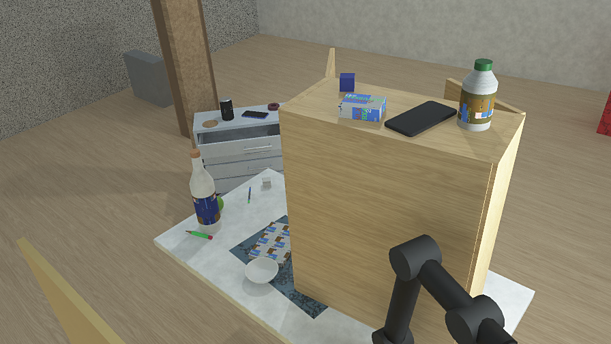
Question: Which object lies further away from the lens, the bottle at (204, 196) or the box at (362, 107)?
A: the bottle
B: the box
Answer: A

Question: Less than 0.68 m from the camera: is that where the block at (347, 82) is?
A: Yes
B: No
Answer: B

Question: From the camera, how far is the phone at (420, 118)?
A: 0.626 m
B: 0.878 m
Answer: B

Question: What distance separates the block at (347, 82) from the bottle at (204, 196)?
A: 0.386 m
B: 0.642 m
C: 1.066 m
Answer: B

Question: Any idea how far the phone at (420, 118) is from the surface at (424, 296)?
A: 0.399 m
B: 0.978 m
C: 0.625 m
Answer: A

Question: Relative to the camera, is the surface at (373, 299) farther off than the surface at (402, 244)?
A: Yes
B: No
Answer: A

